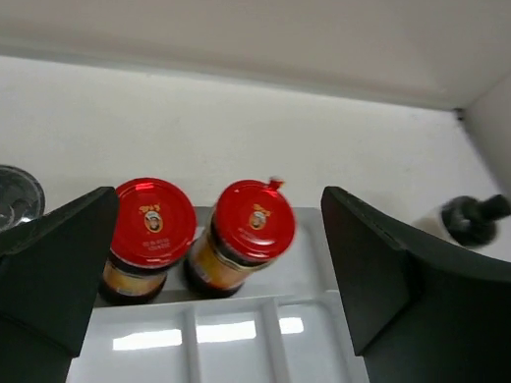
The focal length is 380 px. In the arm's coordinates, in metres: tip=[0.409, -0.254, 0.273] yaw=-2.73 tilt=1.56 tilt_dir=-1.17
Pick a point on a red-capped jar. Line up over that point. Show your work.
Red-capped jar: at (153, 236)
Going straight down, the gripper lands at: (127, 341)
Gap right in the image ≈ -0.007 m, ignoring height (the point only appears right of the landing spot because of the viewpoint)
Gap up in the image ≈ 0.037 m
Image right, in the arm's axes = (cos(yaw), sin(yaw)) = (cos(-2.73), sin(-2.73)) = (-0.916, -0.400)
Image up, in the arm's axes = (-sin(yaw), cos(yaw)) = (0.400, -0.916)
Move = gap right × image right + gap up × image up = -0.007 × (-0.916, -0.400) + 0.037 × (0.400, -0.916) = (0.021, -0.031) m
Goal = tip + move = (0.409, -0.254) + (0.021, -0.031) = (0.430, -0.285) m
Distance to move = √(0.021² + (-0.031)²) = 0.037 m
Lined up before the move (within 0.02 m)? 0.037 ≥ 0.02, so no
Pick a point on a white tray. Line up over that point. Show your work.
White tray: at (280, 329)
Going straight down, the gripper lands at: (127, 341)
Gap right in the image ≈ 0.138 m
Gap up in the image ≈ 0.016 m
Image right, in the arm's axes = (cos(yaw), sin(yaw)) = (cos(-2.73), sin(-2.73)) = (-0.916, -0.400)
Image up, in the arm's axes = (-sin(yaw), cos(yaw)) = (0.400, -0.916)
Move = gap right × image right + gap up × image up = 0.138 × (-0.916, -0.400) + 0.016 × (0.400, -0.916) = (-0.120, -0.070) m
Goal = tip + move = (0.409, -0.254) + (-0.120, -0.070) = (0.289, -0.324) m
Distance to move = √((-0.120)² + (-0.070)²) = 0.139 m
Lined up before the move (within 0.02 m)? 0.139 ≥ 0.02, so no
